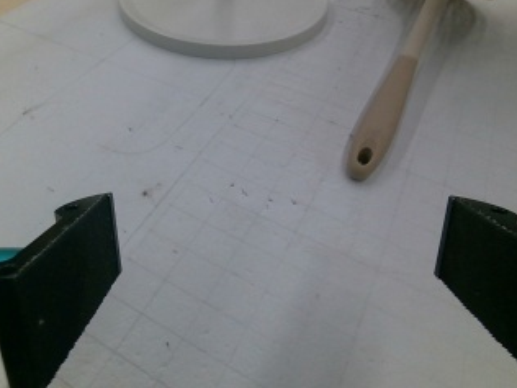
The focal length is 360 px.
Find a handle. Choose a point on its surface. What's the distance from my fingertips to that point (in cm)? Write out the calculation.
Where the fingertips would meet: pixel (272, 215), depth ≈ 11.4 cm
Handle: pixel (388, 94), depth ≈ 25.4 cm
Ahead = object depth − fingertip depth = 25.4 − 11.4 = 14.0 cm
Right of the fingertips ≈ 9.5 cm
Down from the fingertips ≈ -7.7 cm
Total distance = √(ahead² + right² + down²) = √(14.0² + 9.5² + (-7.7)²) = 18.6 cm
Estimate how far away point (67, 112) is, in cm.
25.4
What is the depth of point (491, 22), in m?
0.367
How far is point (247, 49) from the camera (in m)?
0.300
